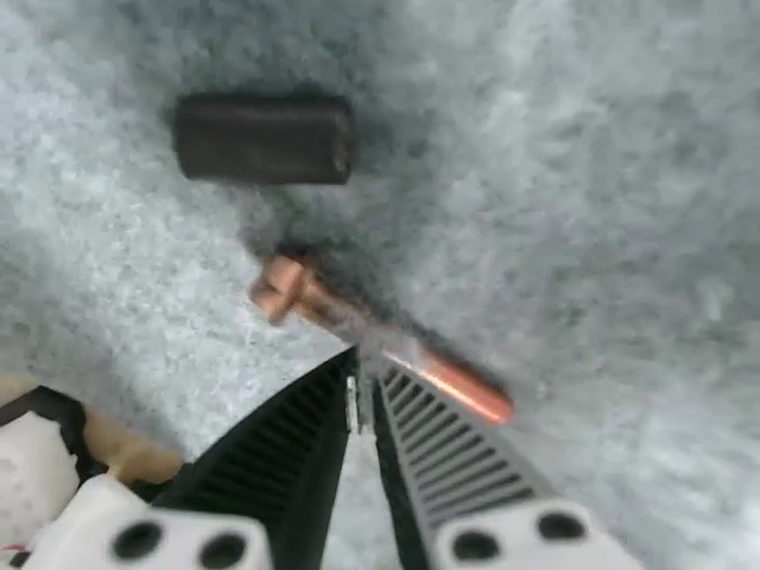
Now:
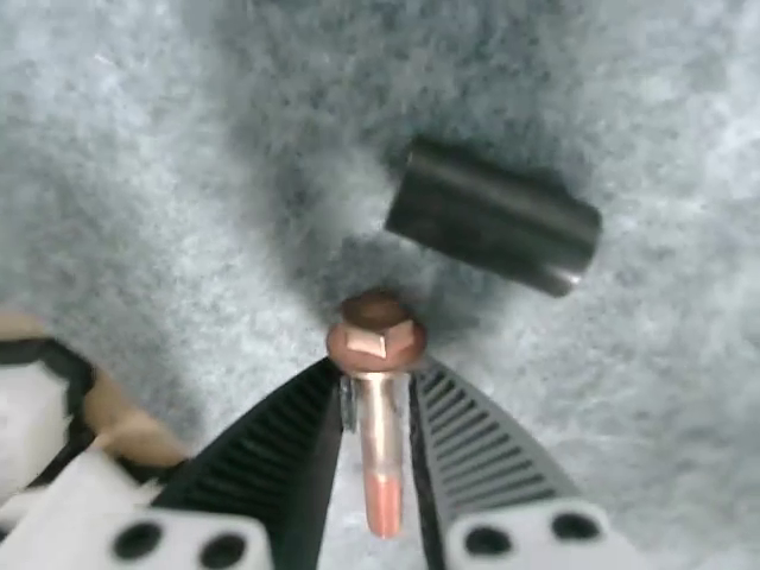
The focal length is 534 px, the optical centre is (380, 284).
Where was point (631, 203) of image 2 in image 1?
[384, 82]
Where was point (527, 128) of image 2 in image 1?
[276, 57]
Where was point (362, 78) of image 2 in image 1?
[142, 71]
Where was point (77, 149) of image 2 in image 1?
out of view
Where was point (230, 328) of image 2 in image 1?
[152, 321]
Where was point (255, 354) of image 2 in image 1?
[181, 337]
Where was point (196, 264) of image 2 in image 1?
[102, 275]
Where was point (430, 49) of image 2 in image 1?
[175, 27]
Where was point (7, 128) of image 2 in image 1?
out of view
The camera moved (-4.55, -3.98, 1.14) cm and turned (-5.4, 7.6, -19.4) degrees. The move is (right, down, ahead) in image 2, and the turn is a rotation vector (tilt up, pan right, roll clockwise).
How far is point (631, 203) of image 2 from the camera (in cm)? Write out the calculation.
Same point in image 1: (384, 82)
Lens distortion: small
Without the rotation = (384, 82) rotated by (5.4, -7.6, 19.4) degrees = (391, 25)
Disparity in x = 391 - 631 = -240 px
Pixels from centre = 391 - 380 = 11 px
Depth = (focal length · move right - pixels from centre · move ahead) / disparity = (534 · (-4.55) - 11 · 1.14) / (-240) = (-2429.7 - 12.54) / (-240) = -2442.24 / (-240) = 10.2 cm
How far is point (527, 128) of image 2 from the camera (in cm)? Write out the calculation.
Same point in image 1: (276, 57)
Lens distortion: small
Without the rotation = (276, 57) rotated by (5.4, -7.6, 19.4) degrees = (292, -47)
Disparity in x = 292 - 527 = -235 px
Pixels from centre = 292 - 380 = -88 px
Depth = (focal length · move right - pixels from centre · move ahead) / disparity = (534 · (-4.55) - (-88) · 1.14) / (-235) = (-2429.7 - (-100.32)) / (-235) = -2329.38 / (-235) = 9.9 cm
